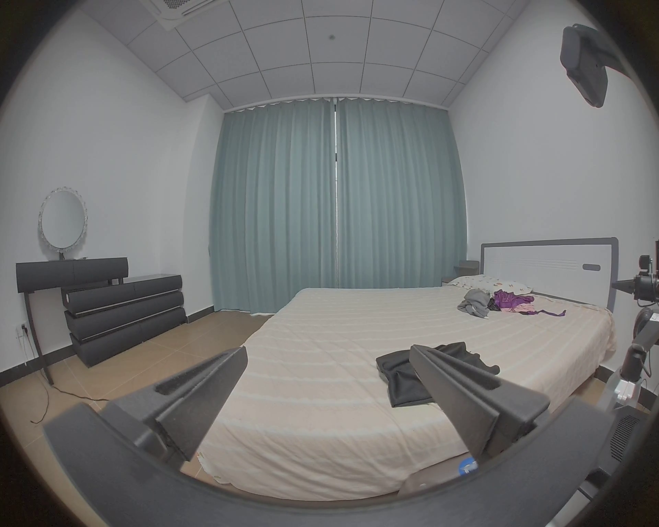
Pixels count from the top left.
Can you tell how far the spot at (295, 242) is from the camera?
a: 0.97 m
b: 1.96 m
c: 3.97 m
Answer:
b: 1.96 m
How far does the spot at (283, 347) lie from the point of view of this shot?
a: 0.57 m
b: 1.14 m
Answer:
a: 0.57 m
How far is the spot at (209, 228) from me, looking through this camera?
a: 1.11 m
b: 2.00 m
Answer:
b: 2.00 m
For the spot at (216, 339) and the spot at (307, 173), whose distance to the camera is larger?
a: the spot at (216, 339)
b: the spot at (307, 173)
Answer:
b: the spot at (307, 173)
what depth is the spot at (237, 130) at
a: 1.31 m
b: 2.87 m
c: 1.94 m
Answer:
c: 1.94 m
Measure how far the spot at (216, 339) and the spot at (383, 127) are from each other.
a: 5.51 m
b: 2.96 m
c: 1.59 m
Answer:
b: 2.96 m
